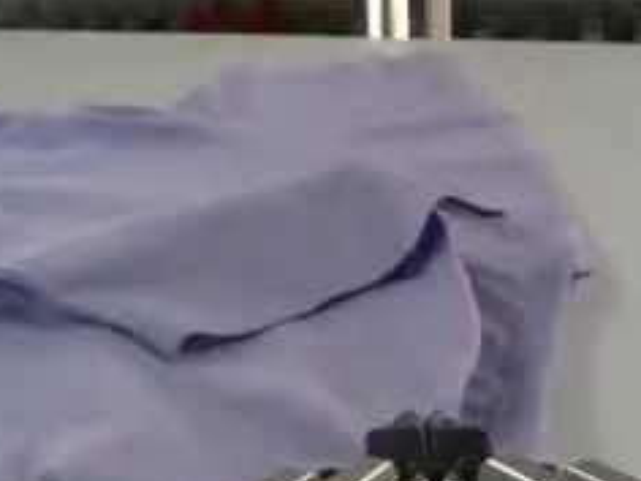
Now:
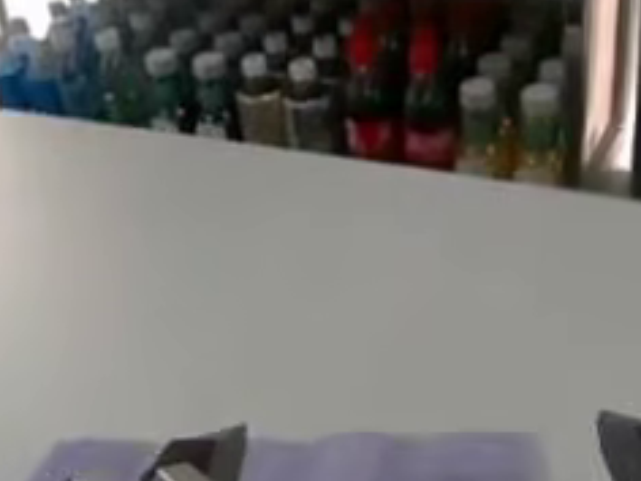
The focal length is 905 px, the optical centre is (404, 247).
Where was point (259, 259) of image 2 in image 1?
[205, 75]
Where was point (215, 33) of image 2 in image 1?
hidden
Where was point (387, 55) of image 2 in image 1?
hidden
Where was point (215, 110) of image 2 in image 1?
hidden
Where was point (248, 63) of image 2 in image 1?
hidden
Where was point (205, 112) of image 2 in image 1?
hidden
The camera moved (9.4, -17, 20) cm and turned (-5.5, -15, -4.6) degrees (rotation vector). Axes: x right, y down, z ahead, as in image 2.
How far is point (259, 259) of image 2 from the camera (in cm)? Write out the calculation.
Same point in image 1: (205, 75)
Lens distortion: small
With the camera's turn undone = (205, 75) rotated by (5.5, 15, 4.6) degrees = (461, -19)
Shift in y = -19 - 259 = -278 px
Pixels from centre = -19 - 247 = -266 px
Depth = (focal length * move down - pixels from centre * move ahead) / shift = (905 * (-17) - (-266) * 20) / (-278) = (-15385 - (-5320)) / (-278) = -10065 / (-278) = 36.2 cm
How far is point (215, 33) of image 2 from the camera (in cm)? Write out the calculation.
Same point in image 1: hidden, so can't triangulate
Depth ~ 122.2 cm
